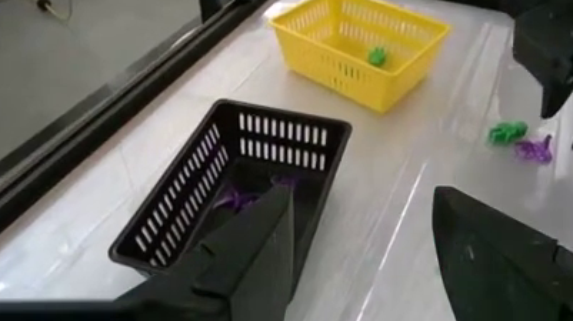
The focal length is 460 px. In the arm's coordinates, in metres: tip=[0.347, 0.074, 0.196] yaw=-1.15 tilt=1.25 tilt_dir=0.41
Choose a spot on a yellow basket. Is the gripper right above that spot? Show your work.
Yellow basket: at (342, 23)
Spot straight below the gripper: below the picture
Gap right in the picture: about 0.013 m
Gap up in the picture: about 0.419 m
Picture right, in the arm's axes = (cos(yaw), sin(yaw)) = (cos(-1.15), sin(-1.15)) = (0.408, -0.913)
Picture up, in the arm's axes = (-sin(yaw), cos(yaw)) = (0.913, 0.408)
Move = gap right * picture right + gap up * picture up = 0.013 * (0.408, -0.913) + 0.419 * (0.913, 0.408) = (0.388, 0.159) m
Goal = tip + move = (0.347, 0.074) + (0.388, 0.159) = (0.735, 0.233) m
Distance to move = sqrt(0.388^2 + 0.159^2) = 0.419 m
Lined up (within 0.02 m)? 0.419 >= 0.02, so no
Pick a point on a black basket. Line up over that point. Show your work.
Black basket: at (256, 147)
Spot straight below the gripper: below the picture
Gap right in the picture: about -0.063 m
Gap up in the picture: about 0.216 m
Picture right, in the arm's axes = (cos(yaw), sin(yaw)) = (cos(-1.15), sin(-1.15)) = (0.408, -0.913)
Picture up, in the arm's axes = (-sin(yaw), cos(yaw)) = (0.913, 0.408)
Move = gap right * picture right + gap up * picture up = -0.063 * (0.408, -0.913) + 0.216 * (0.913, 0.408) = (0.172, 0.146) m
Goal = tip + move = (0.347, 0.074) + (0.172, 0.146) = (0.519, 0.220) m
Distance to move = sqrt(0.172^2 + 0.146^2) = 0.226 m
Lined up before moving (within 0.02 m)? 0.226 >= 0.02, so no
